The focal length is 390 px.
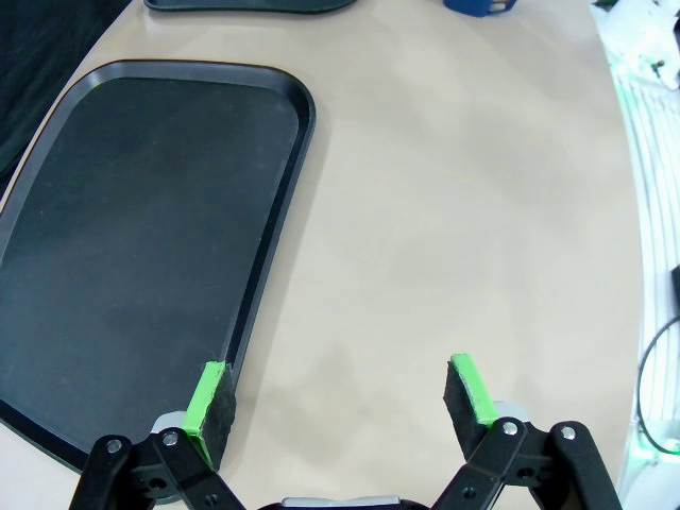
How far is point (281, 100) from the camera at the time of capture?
0.29 metres

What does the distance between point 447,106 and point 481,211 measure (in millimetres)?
101

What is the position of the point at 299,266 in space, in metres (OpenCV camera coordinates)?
(-0.027, 0.002, 0.259)

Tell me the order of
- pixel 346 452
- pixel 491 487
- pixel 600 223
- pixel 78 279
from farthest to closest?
pixel 600 223 > pixel 78 279 > pixel 346 452 > pixel 491 487

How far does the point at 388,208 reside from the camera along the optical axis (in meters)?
0.27

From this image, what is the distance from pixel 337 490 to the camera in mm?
216

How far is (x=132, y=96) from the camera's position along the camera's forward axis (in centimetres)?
29.8

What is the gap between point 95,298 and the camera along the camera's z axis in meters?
0.24

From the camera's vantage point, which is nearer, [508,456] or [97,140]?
[508,456]

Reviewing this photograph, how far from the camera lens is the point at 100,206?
0.27m

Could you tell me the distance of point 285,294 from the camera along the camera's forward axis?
0.829 feet

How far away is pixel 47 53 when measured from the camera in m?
0.30

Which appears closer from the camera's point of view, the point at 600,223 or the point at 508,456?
the point at 508,456

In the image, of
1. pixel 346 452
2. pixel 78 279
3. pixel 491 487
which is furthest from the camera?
pixel 78 279

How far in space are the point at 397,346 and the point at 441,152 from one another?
0.509 ft

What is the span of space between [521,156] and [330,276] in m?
0.19

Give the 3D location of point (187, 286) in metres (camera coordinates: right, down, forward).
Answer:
(-0.103, 0.016, 0.249)

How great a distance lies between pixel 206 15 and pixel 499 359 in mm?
427

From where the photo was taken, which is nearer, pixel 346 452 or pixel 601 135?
pixel 346 452

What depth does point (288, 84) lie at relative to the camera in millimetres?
293

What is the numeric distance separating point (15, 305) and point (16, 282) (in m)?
0.02

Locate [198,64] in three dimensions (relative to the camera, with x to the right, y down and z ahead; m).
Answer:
(-0.126, -0.178, 0.298)

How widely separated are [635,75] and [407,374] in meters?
0.73
